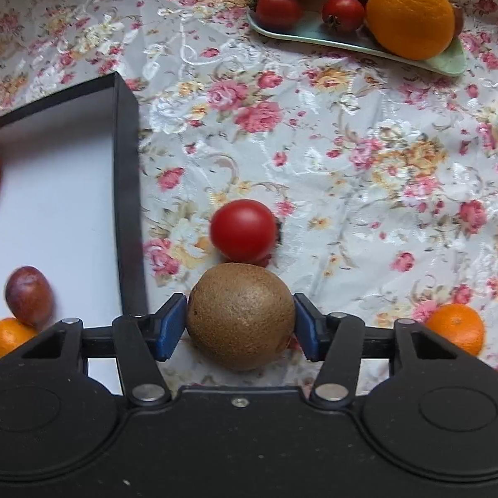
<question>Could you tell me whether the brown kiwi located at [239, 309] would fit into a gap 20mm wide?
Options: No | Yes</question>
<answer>No</answer>
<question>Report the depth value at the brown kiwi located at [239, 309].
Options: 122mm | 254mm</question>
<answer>122mm</answer>
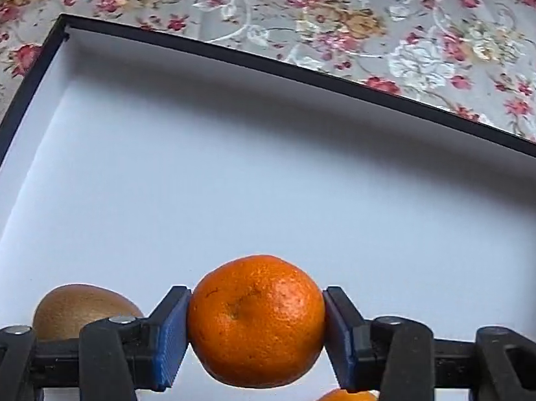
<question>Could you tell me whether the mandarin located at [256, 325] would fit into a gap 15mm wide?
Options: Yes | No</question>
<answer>No</answer>
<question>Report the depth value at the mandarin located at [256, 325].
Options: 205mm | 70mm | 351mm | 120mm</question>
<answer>120mm</answer>
